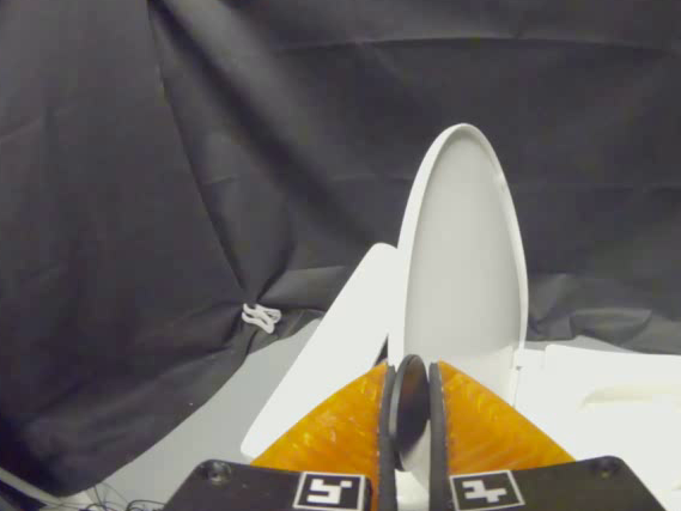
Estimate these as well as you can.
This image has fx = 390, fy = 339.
Of the open toilet bowl at (656, 427) and the black cloth wall at (116, 176), the one in front from the camera's view is the open toilet bowl.
The black cloth wall at (116, 176) and the spot at (522, 216) are 1.083 m apart.
The camera is separated from the spot at (522, 216) by 0.898 m.
When the spot at (123, 326) and the spot at (140, 24) are compared by camera distance, the farther is the spot at (123, 326).
